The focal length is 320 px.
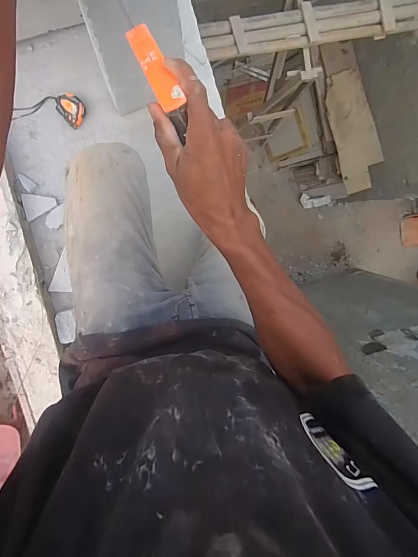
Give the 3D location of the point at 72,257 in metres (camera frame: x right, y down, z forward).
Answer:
(-0.214, -0.037, 0.482)

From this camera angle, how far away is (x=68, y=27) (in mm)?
639

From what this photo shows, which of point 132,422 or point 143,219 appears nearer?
point 132,422

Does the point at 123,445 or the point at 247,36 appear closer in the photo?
the point at 123,445

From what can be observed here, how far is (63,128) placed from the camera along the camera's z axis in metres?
0.70

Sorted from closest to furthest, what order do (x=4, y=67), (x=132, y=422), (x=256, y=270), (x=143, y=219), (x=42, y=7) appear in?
(x=4, y=67) → (x=132, y=422) → (x=256, y=270) → (x=143, y=219) → (x=42, y=7)

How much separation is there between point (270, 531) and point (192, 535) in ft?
0.15

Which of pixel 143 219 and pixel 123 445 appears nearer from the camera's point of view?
pixel 123 445

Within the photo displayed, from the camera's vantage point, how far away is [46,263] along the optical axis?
75.4 cm

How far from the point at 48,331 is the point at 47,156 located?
413 millimetres

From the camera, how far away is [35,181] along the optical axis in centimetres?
70.8

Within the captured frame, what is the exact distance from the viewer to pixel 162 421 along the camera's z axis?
263 mm

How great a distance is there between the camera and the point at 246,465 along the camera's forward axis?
248mm

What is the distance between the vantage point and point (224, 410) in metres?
0.29

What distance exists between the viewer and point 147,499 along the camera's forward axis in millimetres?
213

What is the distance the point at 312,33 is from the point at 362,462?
7.976 feet

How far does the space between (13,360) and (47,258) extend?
0.24 m

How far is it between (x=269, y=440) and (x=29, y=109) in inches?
31.86

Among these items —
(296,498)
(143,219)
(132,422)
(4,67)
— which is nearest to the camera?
(4,67)

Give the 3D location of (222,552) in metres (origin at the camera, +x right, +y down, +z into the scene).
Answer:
(0.005, 0.138, 0.196)

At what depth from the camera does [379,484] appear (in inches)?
10.65

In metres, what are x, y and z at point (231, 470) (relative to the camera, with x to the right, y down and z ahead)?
(0.013, 0.125, 0.245)

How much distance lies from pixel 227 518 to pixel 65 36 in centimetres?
89.6
